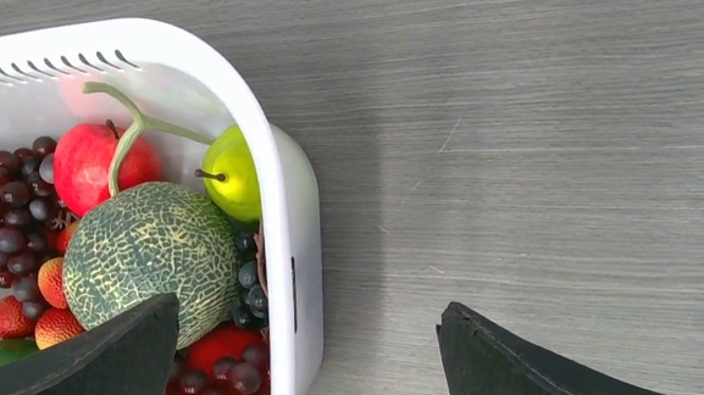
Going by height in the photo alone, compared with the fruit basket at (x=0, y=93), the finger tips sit lower.
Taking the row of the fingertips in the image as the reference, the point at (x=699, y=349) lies below it.
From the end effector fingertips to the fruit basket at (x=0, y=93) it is 27.6 cm.
